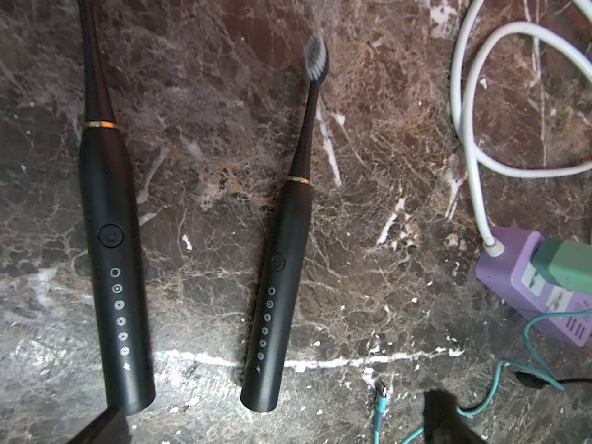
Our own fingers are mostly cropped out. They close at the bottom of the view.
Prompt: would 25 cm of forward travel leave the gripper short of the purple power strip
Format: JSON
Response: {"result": false}

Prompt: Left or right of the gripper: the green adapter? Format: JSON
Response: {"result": "right"}

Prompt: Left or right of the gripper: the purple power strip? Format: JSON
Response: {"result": "right"}

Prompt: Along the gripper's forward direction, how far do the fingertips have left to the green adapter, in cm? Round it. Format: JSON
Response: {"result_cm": 13}

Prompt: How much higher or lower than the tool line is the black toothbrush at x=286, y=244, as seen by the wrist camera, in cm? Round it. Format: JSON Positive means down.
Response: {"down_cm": -1}

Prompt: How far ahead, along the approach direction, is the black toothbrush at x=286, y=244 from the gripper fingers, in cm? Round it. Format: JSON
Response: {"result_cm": 10}

